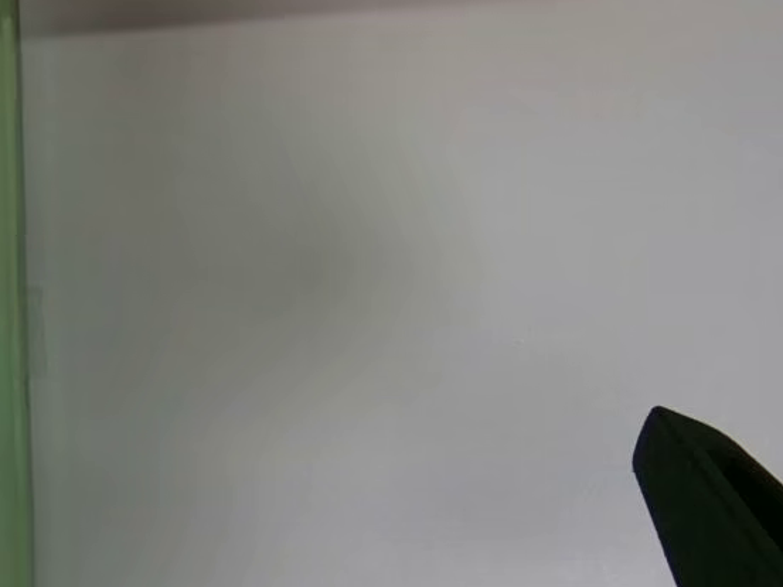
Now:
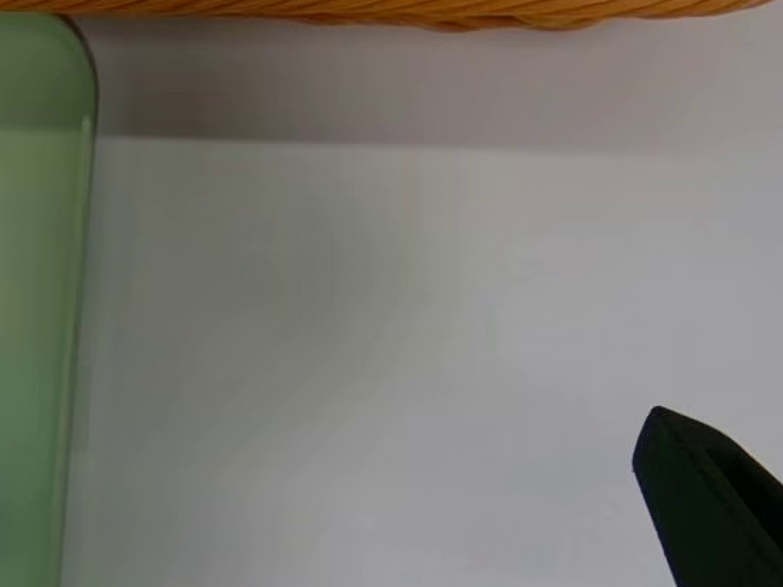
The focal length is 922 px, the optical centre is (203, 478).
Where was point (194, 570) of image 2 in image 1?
[169, 489]
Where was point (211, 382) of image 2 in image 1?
[168, 290]
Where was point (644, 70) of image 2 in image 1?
out of view
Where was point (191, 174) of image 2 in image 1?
[125, 69]
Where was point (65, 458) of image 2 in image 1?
[25, 386]
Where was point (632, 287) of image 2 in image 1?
[604, 142]
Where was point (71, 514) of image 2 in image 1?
[37, 443]
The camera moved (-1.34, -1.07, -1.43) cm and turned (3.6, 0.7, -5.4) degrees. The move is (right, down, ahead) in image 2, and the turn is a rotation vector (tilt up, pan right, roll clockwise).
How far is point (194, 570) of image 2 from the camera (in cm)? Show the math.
In image 1: (169, 489)
Lens distortion: small
Without the rotation = (169, 489) rotated by (-3.6, -0.7, 5.4) degrees = (154, 543)
Disparity in x = 154 - 194 = -40 px
Pixels from centre = 154 - 203 = -49 px
Depth = (focal length * move right - pixels from centre * move ahead) / disparity = (922 * (-1.34) - (-49) * (-1.43)) / (-40) = (-1235.48 - 70.07) / (-40) = -1305.55 / (-40) = 32.6 cm
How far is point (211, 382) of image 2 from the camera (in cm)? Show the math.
In image 1: (168, 290)
Lens distortion: small
Without the rotation = (168, 290) rotated by (-3.6, -0.7, 5.4) degrees = (172, 347)
Disparity in x = 172 - 211 = -39 px
Pixels from centre = 172 - 203 = -31 px
Depth = (focal length * move right - pixels from centre * move ahead) / disparity = (922 * (-1.34) - (-31) * (-1.43)) / (-39) = (-1235.48 - 44.33) / (-39) = -1279.81 / (-39) = 32.8 cm
